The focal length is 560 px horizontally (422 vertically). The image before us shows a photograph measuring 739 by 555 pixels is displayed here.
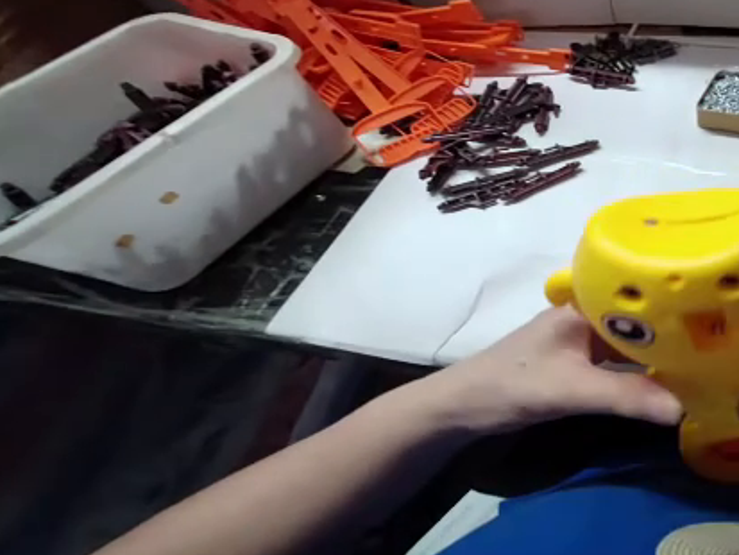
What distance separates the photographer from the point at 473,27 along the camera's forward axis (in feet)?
1.559

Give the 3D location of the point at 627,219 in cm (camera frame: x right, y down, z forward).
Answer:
(8.4, -2.4, 18.7)

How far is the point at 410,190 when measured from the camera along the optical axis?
45.9cm

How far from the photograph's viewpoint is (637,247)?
0.174 metres

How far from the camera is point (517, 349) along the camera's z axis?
26.2 centimetres

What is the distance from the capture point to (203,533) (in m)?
0.313

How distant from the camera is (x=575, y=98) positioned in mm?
430

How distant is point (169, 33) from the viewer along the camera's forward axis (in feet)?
1.687

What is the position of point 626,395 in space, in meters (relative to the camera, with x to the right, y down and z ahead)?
(0.094, 0.064, 0.215)

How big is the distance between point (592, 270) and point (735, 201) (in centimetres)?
6.2

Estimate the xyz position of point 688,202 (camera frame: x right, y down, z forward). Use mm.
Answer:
(107, -32, 180)

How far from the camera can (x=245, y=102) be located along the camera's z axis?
0.419m

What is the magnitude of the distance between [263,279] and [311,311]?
2.24 inches

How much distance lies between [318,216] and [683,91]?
31.7 centimetres

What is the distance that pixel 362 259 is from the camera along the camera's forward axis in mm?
445
